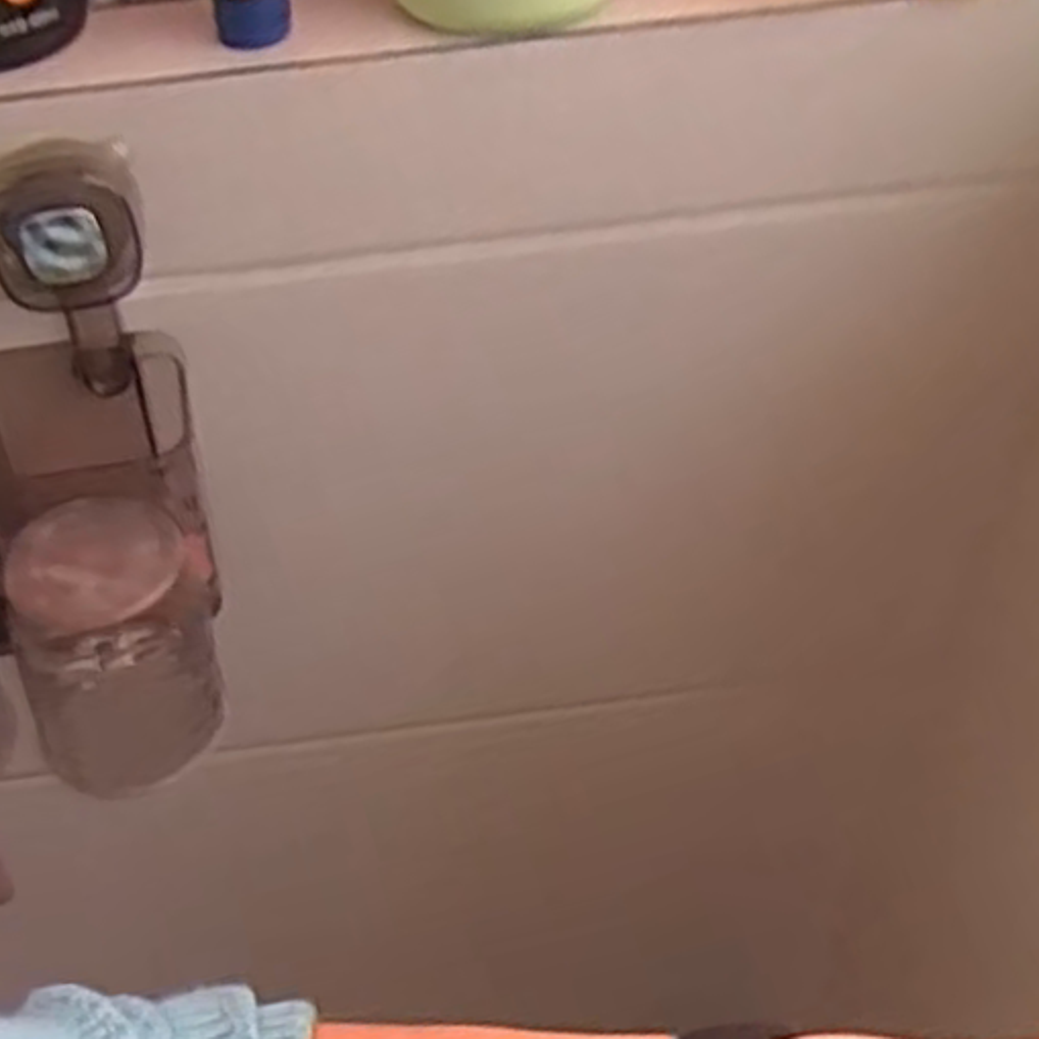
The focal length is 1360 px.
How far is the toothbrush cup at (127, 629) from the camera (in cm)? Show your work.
Endpoints: (113, 497), (113, 796)
Physical size ≈ 11.2 cm
Size in the image = 796 - 497 = 299 px
Depth = focal length · physical size / size in the image = 1360 · 11.2 / 299 = 50.9 cm
